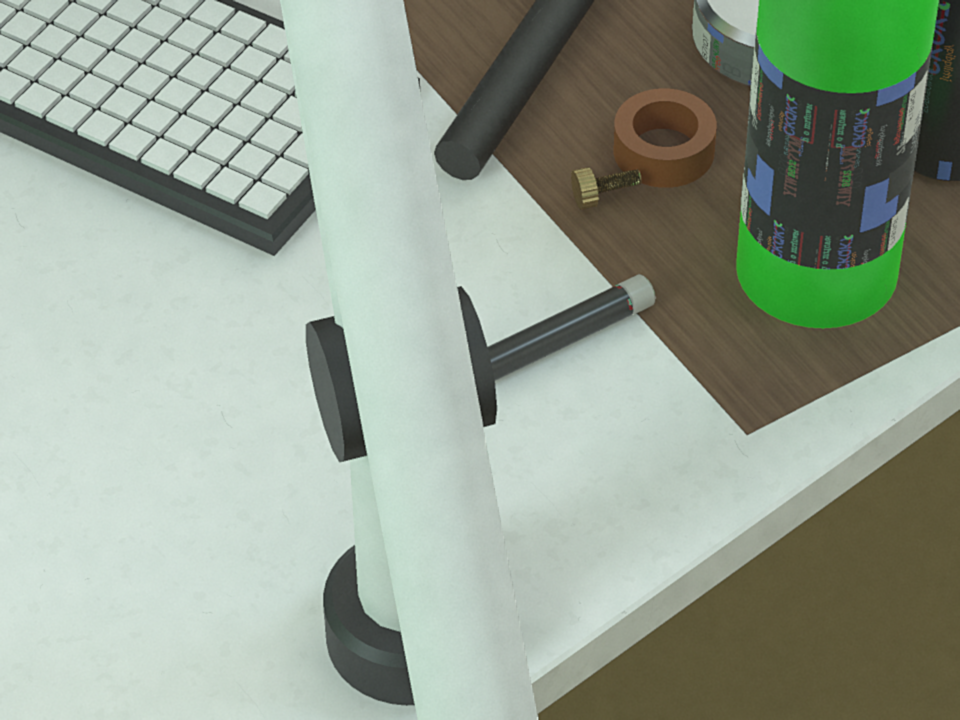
Tell me by how much the marker at (570, 325) is farther from the camera than pixel (342, 229). (in metres)
Answer: 0.32 metres
Of pixel (710, 126) and pixel (378, 97), which sits deeper in the scene?
Answer: pixel (710, 126)
How much distance lies between the bolt at (594, 186) and the marker at (570, 325), point to point? (in metres)
Answer: 0.09 metres
